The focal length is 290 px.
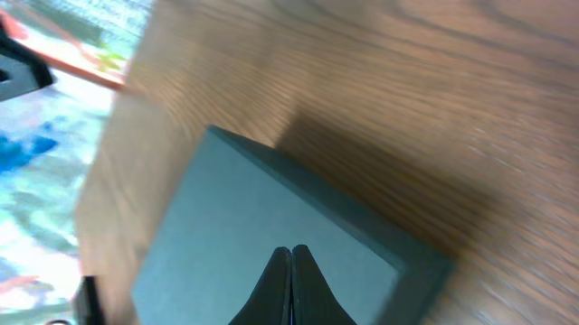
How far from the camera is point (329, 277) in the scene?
0.147 m

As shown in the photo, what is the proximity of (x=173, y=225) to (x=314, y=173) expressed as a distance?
13.3 cm

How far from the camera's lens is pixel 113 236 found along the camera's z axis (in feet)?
1.970

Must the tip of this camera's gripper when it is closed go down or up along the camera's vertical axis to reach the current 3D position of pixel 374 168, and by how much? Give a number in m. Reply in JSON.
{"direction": "up", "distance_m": 0.029}

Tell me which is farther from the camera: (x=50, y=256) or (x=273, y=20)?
(x=50, y=256)

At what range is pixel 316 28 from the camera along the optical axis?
1.033 feet

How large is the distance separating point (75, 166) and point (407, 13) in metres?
0.976

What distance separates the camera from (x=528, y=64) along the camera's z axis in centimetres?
17.7

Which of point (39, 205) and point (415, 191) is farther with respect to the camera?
point (39, 205)

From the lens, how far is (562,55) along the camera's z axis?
6.58 inches

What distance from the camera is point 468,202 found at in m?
0.184

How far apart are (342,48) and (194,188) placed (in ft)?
0.621

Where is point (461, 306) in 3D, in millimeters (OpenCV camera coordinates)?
(105, 87, 174)

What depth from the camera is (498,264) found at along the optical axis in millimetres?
167

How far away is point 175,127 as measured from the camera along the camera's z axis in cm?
50.3

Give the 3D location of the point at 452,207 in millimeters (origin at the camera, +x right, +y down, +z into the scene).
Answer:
(107, 30, 189)

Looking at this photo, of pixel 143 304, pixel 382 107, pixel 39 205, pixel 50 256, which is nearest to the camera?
pixel 382 107

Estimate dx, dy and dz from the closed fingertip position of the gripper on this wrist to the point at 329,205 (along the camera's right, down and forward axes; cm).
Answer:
(2.5, -0.9, 7.4)

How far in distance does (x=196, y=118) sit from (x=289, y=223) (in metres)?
0.331

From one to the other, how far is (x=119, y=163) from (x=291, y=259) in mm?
699

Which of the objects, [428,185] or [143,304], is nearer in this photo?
[428,185]

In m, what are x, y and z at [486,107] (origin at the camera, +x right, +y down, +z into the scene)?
(0.129, -0.035, 0.188)

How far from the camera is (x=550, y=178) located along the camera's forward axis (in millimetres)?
159

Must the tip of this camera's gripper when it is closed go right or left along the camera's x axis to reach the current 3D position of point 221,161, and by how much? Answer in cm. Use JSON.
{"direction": "left", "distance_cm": 5.2}

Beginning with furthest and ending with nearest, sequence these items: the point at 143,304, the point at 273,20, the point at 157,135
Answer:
the point at 157,135, the point at 273,20, the point at 143,304

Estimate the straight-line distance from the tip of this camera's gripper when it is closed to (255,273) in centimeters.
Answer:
9.3

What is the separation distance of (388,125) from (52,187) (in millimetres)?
1006
